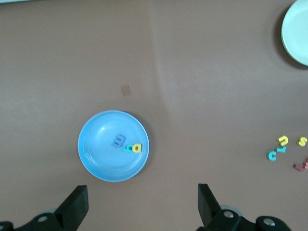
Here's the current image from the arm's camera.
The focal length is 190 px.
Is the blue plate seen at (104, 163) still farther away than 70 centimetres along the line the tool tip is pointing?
Nope.

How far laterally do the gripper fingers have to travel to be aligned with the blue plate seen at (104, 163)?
14 centimetres to the left.

